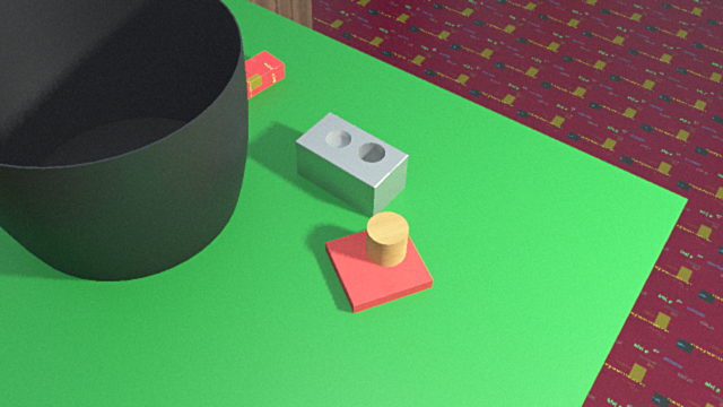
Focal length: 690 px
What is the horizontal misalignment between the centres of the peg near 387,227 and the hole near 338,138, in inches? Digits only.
5
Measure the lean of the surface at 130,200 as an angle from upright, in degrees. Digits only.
2
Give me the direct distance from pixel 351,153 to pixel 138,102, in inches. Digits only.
10
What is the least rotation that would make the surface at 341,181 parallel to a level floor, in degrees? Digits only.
90
